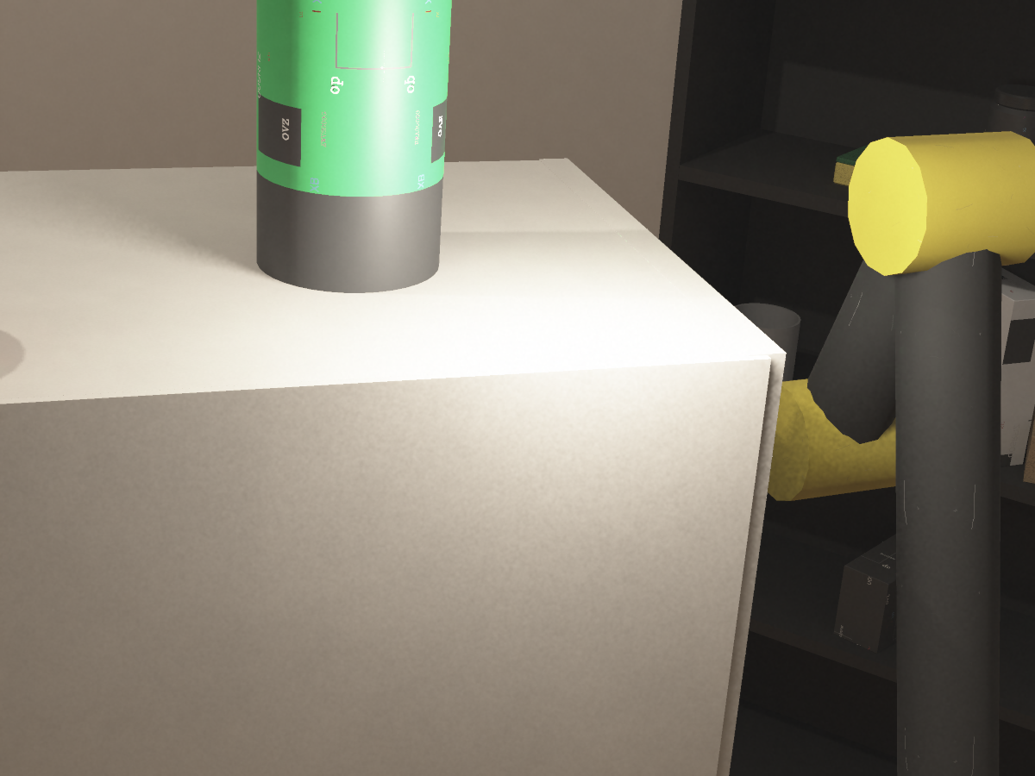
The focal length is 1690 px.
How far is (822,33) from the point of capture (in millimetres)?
2139

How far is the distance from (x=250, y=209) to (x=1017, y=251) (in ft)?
1.118

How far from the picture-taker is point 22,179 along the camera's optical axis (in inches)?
30.77

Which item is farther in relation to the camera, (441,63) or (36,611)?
(441,63)

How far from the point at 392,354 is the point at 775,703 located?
78.31 inches

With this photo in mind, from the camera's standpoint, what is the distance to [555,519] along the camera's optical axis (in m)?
0.635

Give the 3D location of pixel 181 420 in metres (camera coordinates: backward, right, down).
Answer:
(-0.576, -0.115, 0.011)

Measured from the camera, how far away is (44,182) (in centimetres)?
78.0

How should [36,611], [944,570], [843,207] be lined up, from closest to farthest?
[36,611]
[944,570]
[843,207]

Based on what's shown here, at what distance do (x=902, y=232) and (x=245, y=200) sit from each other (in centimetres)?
29.5

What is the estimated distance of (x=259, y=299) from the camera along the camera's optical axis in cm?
65.8

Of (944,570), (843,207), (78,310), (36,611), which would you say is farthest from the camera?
(843,207)

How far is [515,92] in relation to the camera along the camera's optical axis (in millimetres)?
3545

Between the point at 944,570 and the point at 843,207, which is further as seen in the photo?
the point at 843,207

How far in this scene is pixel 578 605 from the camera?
0.654 m

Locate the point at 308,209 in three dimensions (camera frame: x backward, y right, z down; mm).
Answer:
(-659, -82, -70)

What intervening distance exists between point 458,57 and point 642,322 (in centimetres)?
290.5

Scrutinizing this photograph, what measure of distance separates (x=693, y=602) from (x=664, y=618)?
0.53 inches

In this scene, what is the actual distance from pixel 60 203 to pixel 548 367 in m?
0.267

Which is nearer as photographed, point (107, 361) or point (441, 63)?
point (107, 361)

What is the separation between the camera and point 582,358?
2.044 ft

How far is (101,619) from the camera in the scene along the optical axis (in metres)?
0.597

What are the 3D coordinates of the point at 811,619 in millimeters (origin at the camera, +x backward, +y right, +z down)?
(-2193, 382, 301)
